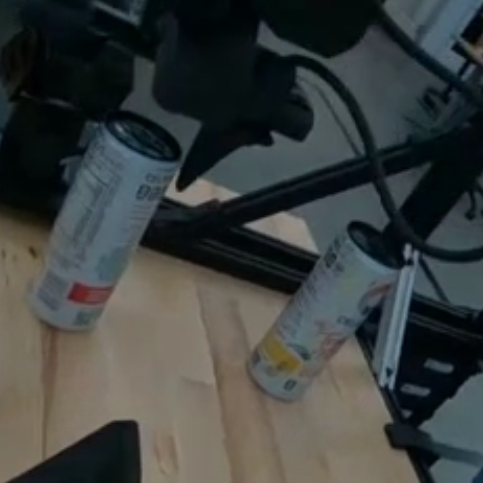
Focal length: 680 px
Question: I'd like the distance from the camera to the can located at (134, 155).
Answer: It's 41.7 centimetres away.

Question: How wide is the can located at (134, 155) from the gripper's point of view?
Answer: Looks like 5.4 centimetres.

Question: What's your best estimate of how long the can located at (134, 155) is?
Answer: Approximately 16.1 centimetres.

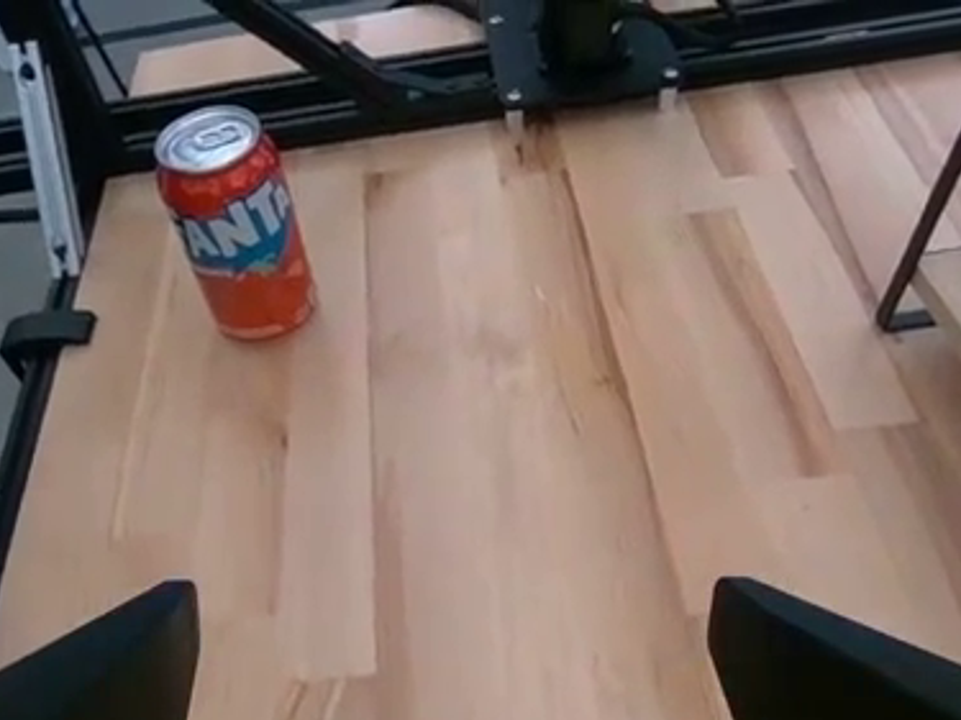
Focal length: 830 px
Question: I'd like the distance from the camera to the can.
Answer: It's 41.2 centimetres away.

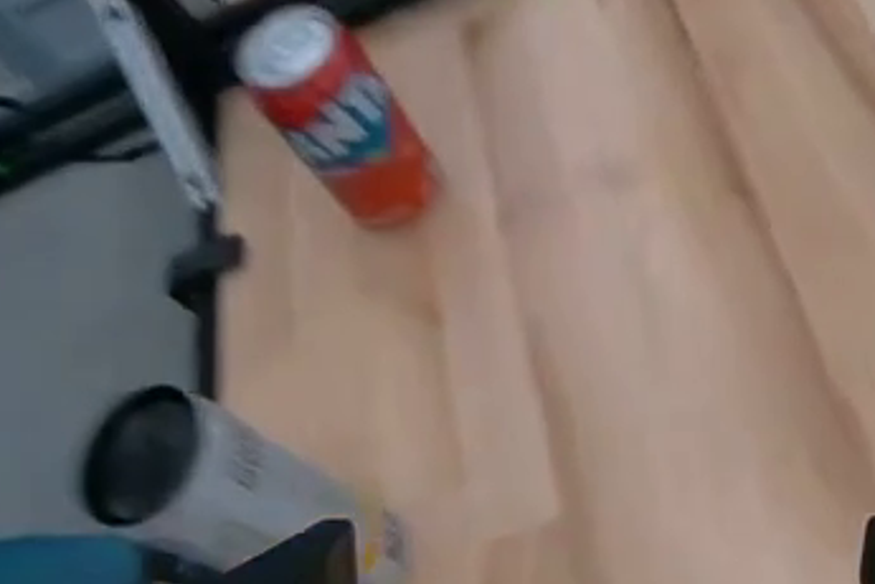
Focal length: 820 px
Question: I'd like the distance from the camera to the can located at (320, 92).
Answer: It's 41.5 centimetres away.

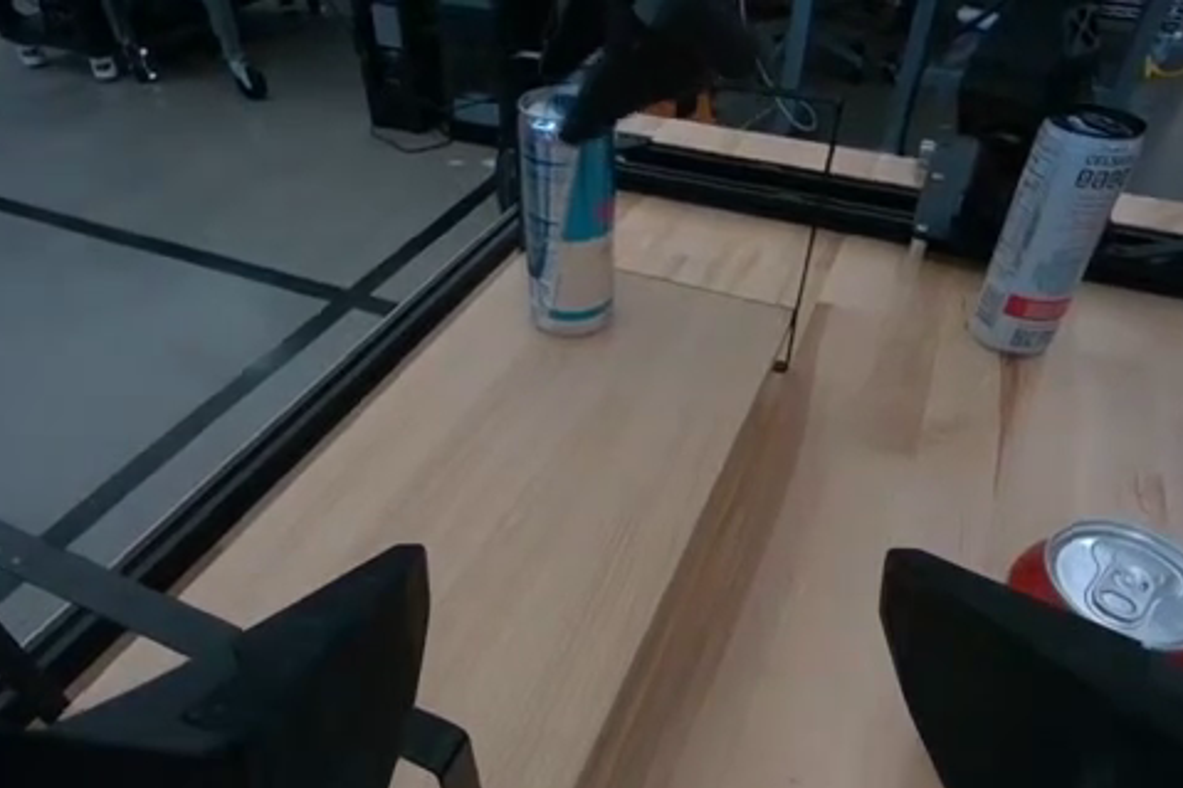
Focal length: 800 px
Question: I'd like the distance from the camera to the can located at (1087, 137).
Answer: It's 46.4 centimetres away.

